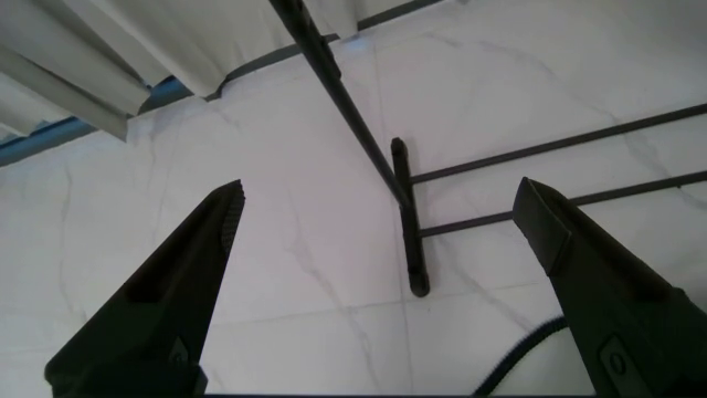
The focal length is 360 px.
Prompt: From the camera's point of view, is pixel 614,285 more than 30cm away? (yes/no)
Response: No.

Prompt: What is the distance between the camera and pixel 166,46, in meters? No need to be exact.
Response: Pixel 166,46 sits about 1.16m away.

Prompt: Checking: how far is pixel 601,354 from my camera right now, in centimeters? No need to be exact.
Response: It's about 15cm away.

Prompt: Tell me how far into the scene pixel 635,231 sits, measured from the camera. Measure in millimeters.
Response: Pixel 635,231 sits about 683mm away.

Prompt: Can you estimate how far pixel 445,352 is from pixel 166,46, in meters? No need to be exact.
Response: My estimate is 1.21m.

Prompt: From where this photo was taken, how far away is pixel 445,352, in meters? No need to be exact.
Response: About 0.72m from the camera.

